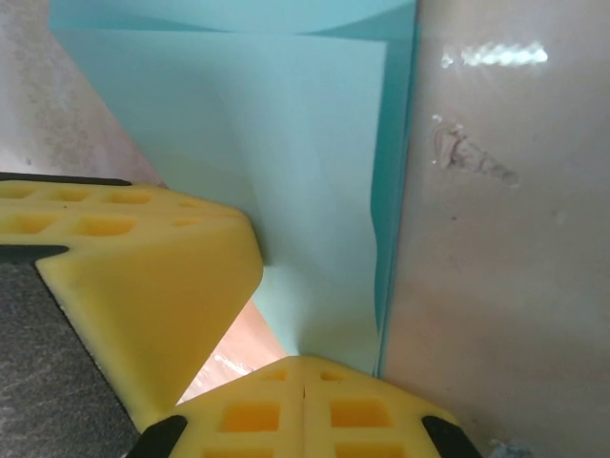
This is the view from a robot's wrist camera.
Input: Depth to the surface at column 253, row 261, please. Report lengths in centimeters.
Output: ~8 centimeters
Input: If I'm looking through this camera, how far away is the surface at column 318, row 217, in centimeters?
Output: ~7 centimeters
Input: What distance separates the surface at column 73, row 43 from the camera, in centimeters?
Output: ~9 centimeters
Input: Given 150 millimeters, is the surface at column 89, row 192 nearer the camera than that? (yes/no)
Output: yes
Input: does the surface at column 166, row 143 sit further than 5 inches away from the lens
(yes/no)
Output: no
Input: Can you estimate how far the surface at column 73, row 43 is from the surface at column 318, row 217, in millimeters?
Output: ~71 millimeters
